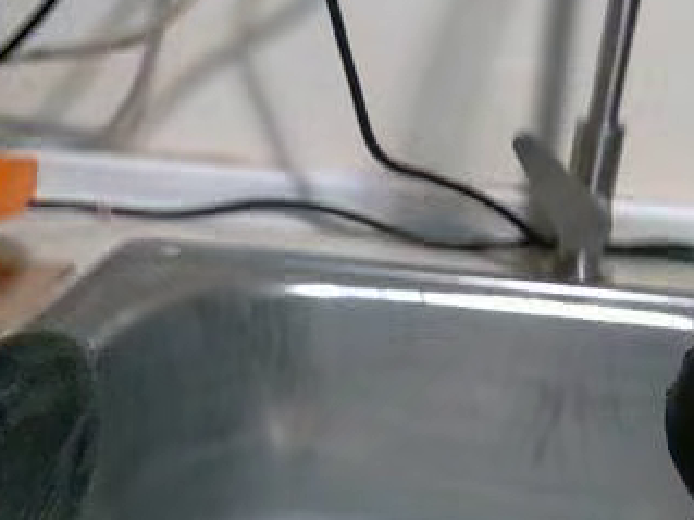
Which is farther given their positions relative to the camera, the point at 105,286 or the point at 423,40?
the point at 423,40

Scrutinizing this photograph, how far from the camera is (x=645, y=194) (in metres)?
0.571

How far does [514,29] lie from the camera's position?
0.548 metres

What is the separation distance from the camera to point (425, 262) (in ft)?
1.775

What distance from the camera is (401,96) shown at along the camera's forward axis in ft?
1.853

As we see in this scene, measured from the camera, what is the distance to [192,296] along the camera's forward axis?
45.4cm

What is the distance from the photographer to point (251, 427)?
48.7 cm

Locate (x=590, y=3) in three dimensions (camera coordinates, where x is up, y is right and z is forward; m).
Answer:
(0.154, 0.147, 0.540)

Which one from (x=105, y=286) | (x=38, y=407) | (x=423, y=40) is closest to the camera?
(x=38, y=407)

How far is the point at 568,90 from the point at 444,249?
12.5 cm

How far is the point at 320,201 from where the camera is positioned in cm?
57.7

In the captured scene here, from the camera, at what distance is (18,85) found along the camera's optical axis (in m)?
0.571

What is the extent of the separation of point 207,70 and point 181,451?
0.249 metres

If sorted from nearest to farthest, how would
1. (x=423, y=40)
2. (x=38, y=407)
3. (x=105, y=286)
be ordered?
(x=38, y=407) < (x=105, y=286) < (x=423, y=40)

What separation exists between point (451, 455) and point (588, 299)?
0.119m

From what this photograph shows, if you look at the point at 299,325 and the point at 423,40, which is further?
the point at 423,40

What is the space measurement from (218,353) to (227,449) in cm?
5.9

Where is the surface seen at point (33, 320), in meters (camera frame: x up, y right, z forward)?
(-0.028, -0.143, 0.394)

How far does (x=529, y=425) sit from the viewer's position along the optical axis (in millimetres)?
498

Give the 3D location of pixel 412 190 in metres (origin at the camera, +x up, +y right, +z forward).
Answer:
(0.044, 0.042, 0.572)

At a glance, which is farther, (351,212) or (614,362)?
(351,212)

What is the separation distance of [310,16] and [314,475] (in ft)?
0.927

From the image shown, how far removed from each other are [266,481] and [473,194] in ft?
0.688
